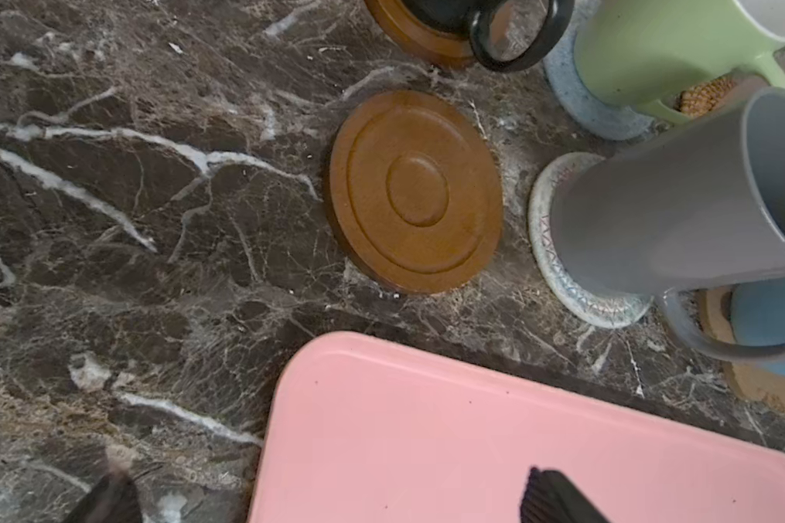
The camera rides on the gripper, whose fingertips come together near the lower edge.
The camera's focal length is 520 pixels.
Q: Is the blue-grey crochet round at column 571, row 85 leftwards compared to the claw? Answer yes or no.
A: no
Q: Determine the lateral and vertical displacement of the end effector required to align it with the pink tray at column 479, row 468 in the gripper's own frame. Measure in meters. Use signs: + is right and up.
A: (0.077, -0.145)
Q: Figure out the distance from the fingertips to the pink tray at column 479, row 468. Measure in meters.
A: 0.204
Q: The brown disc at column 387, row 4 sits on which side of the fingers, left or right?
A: right
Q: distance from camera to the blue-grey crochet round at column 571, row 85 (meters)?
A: 0.359
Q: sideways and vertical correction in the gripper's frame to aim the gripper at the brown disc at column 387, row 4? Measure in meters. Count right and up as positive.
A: (0.035, 0.050)
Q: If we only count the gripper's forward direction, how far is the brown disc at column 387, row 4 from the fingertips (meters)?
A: 0.266
